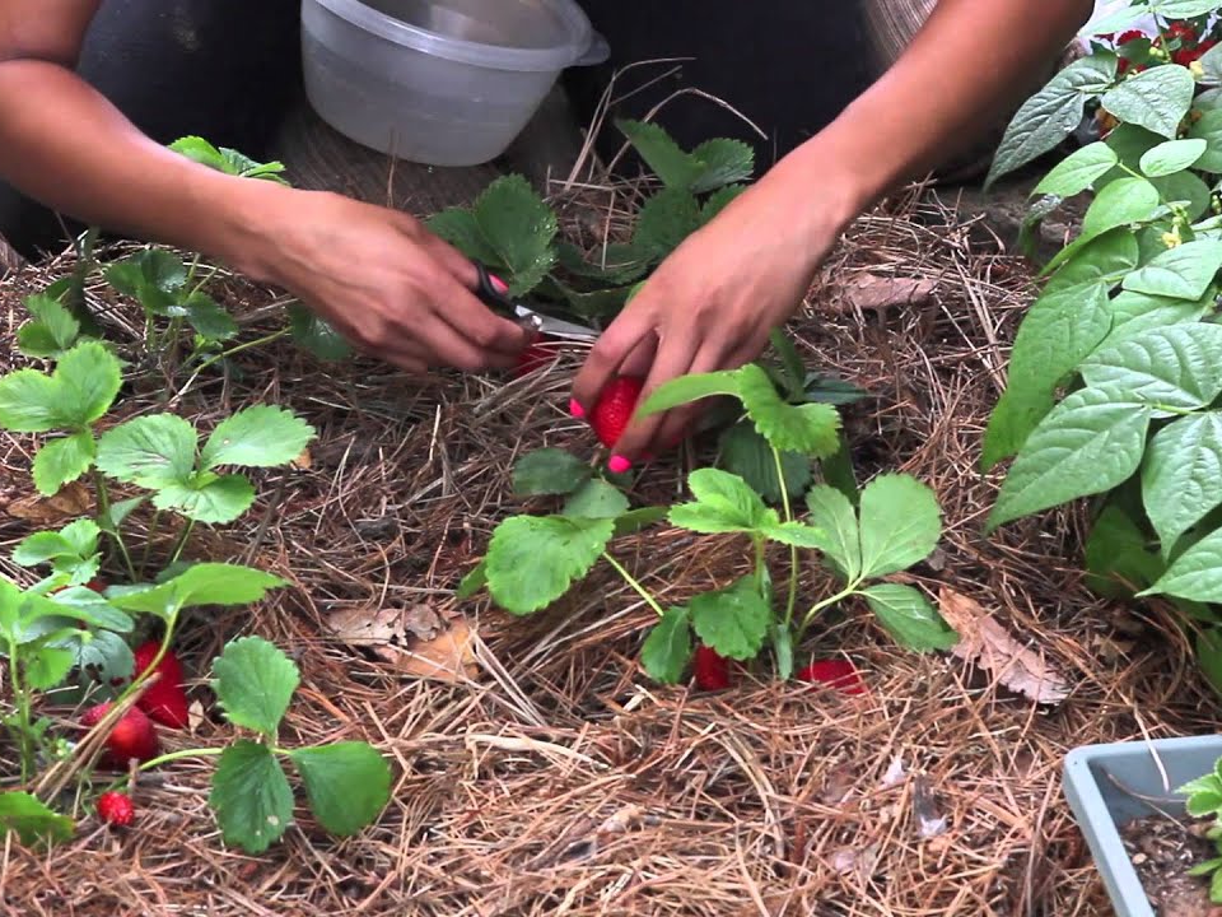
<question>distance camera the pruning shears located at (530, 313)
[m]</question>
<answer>1.36 metres</answer>
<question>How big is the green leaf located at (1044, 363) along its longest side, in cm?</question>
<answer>11 centimetres</answer>
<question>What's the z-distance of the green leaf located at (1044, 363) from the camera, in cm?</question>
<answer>125 centimetres</answer>
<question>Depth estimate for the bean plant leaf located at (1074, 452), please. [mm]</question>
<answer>1204 millimetres</answer>
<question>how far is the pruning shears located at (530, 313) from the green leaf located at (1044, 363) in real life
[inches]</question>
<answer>11 inches</answer>
